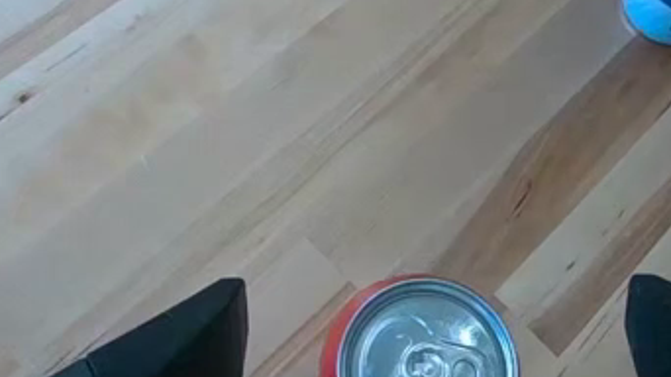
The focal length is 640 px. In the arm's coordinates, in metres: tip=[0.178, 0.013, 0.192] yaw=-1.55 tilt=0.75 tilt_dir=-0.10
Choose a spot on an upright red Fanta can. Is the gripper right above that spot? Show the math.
Upright red Fanta can: pixel (418, 376)
Where the gripper would land: (386, 374)
Offset right in the picture ~ 0.010 m
Offset up in the picture ~ 0.000 m
Picture right, in the arm's axes = (cos(yaw), sin(yaw)) = (cos(-1.55), sin(-1.55)) = (0.021, -1.000)
Picture up, in the arm's axes = (-sin(yaw), cos(yaw)) = (1.000, 0.021)
Move = offset right * picture right + offset up * picture up = 0.010 * (0.021, -1.000) + 0.000 * (1.000, 0.021) = (0.000, -0.010) m
Target = tip + move = (0.178, 0.013) + (0.000, -0.010) = (0.178, 0.003) m
Length of the move = sqrt(0.000**2 + (-0.010)**2) = 0.010 m
Lined up (within 0.02 m)? 0.010 < 0.02, so yes
